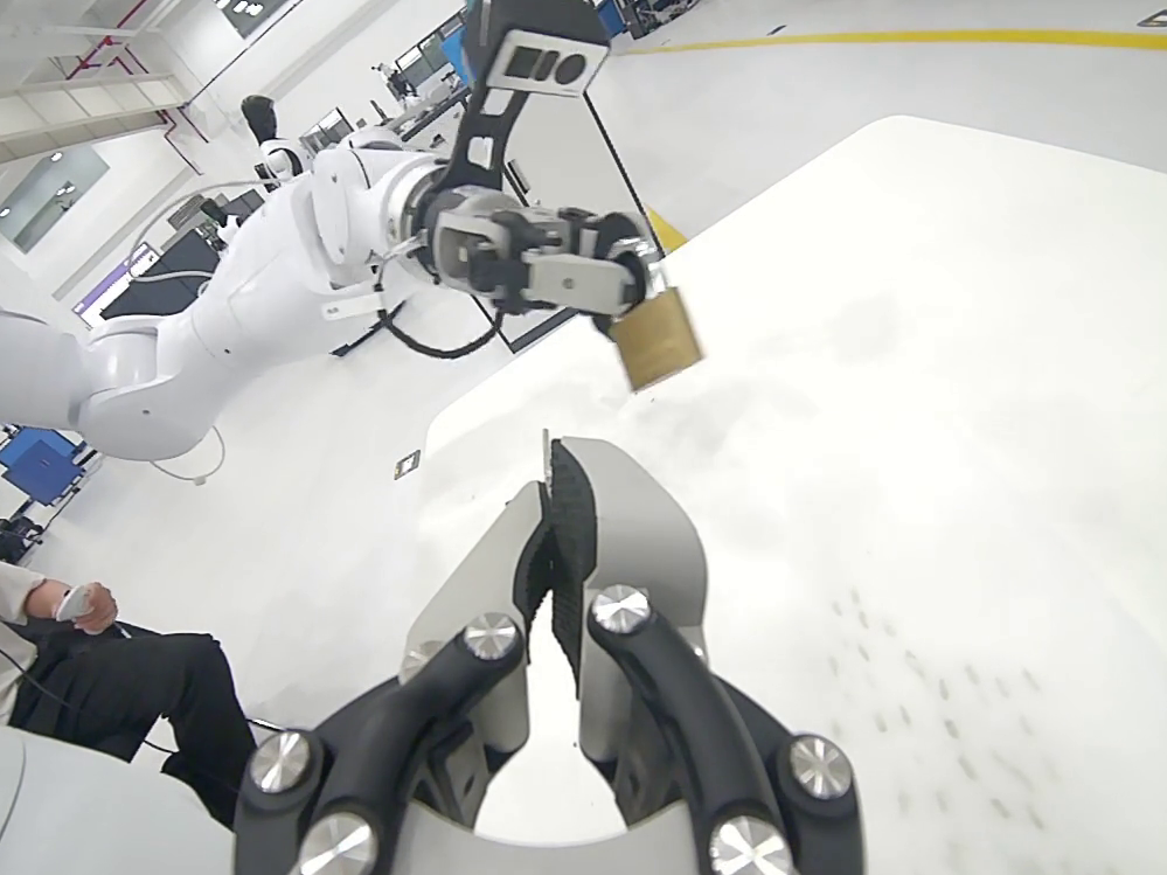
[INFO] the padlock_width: 3 centimetres
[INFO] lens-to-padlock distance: 25 centimetres
